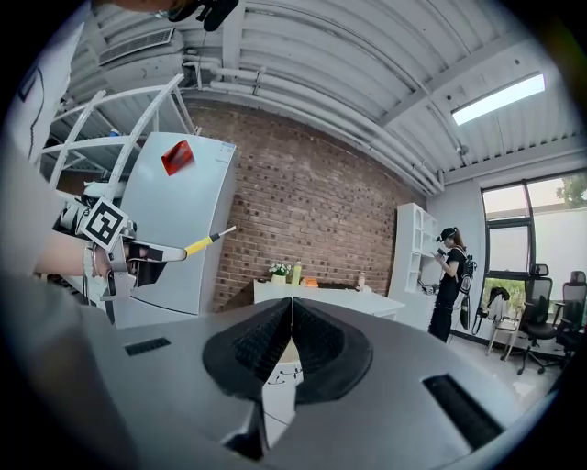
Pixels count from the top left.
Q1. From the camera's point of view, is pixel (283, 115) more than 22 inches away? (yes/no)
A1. yes

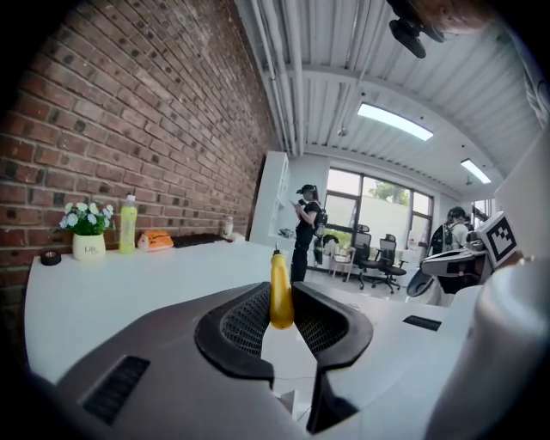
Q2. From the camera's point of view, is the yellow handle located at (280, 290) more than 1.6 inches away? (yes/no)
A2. yes

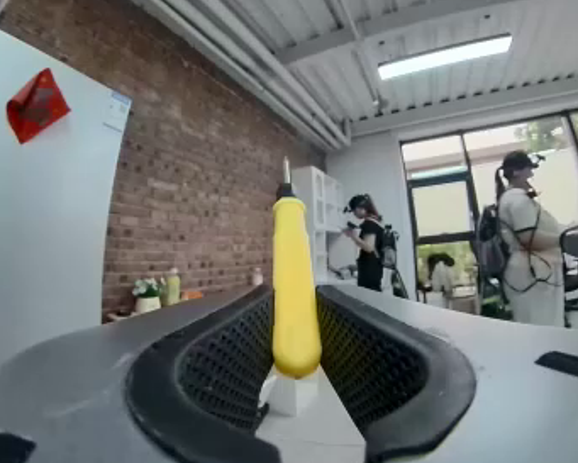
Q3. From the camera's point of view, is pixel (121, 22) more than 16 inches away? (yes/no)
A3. yes

